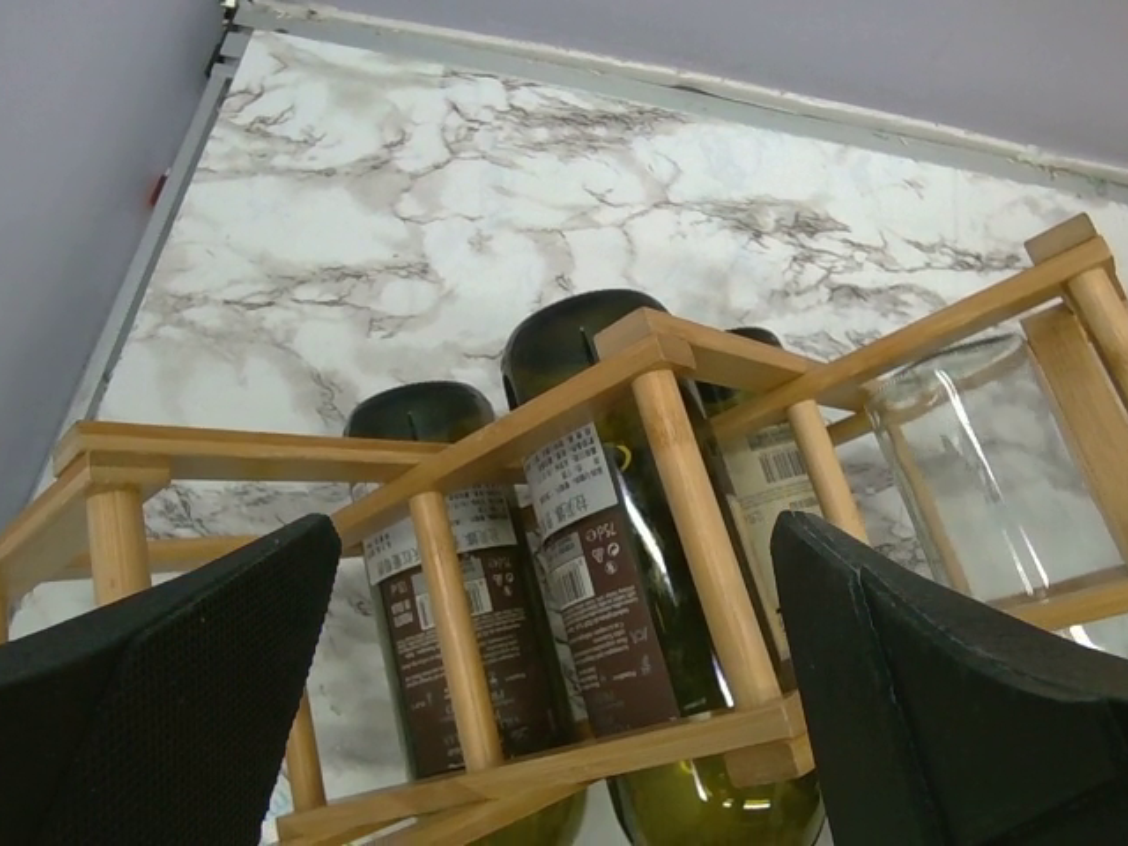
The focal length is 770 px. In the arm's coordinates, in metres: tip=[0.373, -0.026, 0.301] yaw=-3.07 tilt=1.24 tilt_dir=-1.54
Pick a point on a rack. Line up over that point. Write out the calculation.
Rack: pixel (76, 538)
Spot straight below the gripper: (524, 633)
Error right in the picture ~ -0.128 m
Error up in the picture ~ 0.014 m
Picture right, in the arm's axes = (cos(yaw), sin(yaw)) = (cos(-3.07), sin(-3.07)) = (-0.997, -0.072)
Picture up, in the arm's axes = (-sin(yaw), cos(yaw)) = (0.072, -0.997)
Move = error right * picture right + error up * picture up = -0.128 * (-0.997, -0.072) + 0.014 * (0.072, -0.997) = (0.129, -0.005) m
New position = tip + move = (0.373, -0.026) + (0.129, -0.005) = (0.502, -0.031) m
Distance to move = sqrt(0.129**2 + (-0.005)**2) = 0.129 m
Already lined up (within 0.02 m)? 0.129 >= 0.02, so no
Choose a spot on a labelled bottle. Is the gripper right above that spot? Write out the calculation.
Labelled bottle: pixel (762, 457)
Spot straight below the gripper: (524, 633)
Error right in the picture ~ 0.102 m
Error up in the picture ~ 0.076 m
Picture right, in the arm's axes = (cos(yaw), sin(yaw)) = (cos(-3.07), sin(-3.07)) = (-0.997, -0.072)
Picture up, in the arm's axes = (-sin(yaw), cos(yaw)) = (0.072, -0.997)
Move = error right * picture right + error up * picture up = 0.102 * (-0.997, -0.072) + 0.076 * (0.072, -0.997) = (-0.096, -0.083) m
New position = tip + move = (0.373, -0.026) + (-0.096, -0.083) = (0.277, -0.109) m
Distance to move = sqrt((-0.096)**2 + (-0.083)**2) = 0.127 m
Lined up (within 0.02 m)? 0.127 >= 0.02, so no
